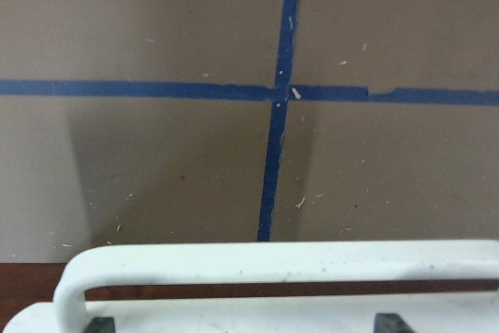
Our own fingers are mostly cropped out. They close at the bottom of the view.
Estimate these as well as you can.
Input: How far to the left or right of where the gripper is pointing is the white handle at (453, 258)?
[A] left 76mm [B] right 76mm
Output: B
